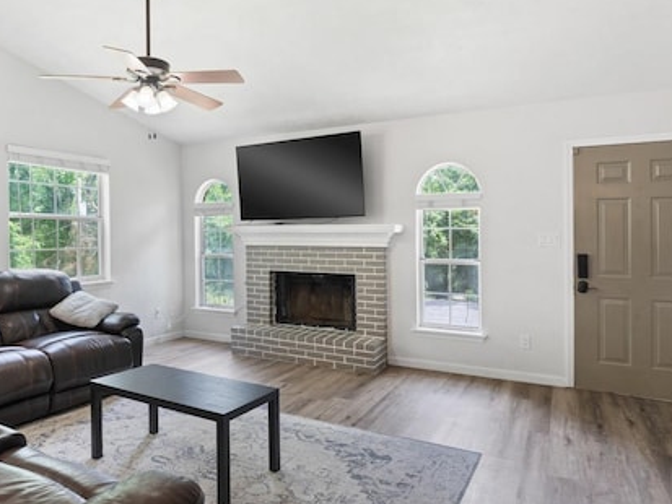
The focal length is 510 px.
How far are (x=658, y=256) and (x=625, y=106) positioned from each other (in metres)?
1.20

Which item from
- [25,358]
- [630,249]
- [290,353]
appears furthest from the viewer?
[290,353]

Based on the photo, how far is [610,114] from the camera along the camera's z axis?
4.34 metres

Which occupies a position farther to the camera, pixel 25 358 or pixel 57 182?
pixel 57 182

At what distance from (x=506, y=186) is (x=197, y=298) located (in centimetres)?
380

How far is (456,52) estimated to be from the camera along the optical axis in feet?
12.8

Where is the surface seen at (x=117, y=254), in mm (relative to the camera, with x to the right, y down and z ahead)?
(-2421, 27, 5468)

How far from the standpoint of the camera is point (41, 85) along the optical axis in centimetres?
465

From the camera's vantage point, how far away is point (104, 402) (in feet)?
12.7

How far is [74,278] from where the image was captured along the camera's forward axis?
4971 millimetres

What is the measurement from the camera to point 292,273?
5.72 m

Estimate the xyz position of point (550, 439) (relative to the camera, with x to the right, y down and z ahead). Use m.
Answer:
(1.33, 1.17, 3.46)

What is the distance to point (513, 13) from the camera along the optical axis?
3.40m

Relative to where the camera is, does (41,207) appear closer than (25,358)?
No

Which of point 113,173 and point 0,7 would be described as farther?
point 113,173

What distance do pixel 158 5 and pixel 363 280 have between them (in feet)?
10.1

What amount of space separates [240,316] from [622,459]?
13.1 feet

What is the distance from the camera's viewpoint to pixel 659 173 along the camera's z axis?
4.24m

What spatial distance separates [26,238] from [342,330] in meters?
3.26

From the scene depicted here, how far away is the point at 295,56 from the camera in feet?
13.5

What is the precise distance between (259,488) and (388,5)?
9.91 feet

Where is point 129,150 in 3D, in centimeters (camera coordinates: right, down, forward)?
(-235, -115, 557)

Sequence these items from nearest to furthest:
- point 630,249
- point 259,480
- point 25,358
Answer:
point 259,480
point 25,358
point 630,249
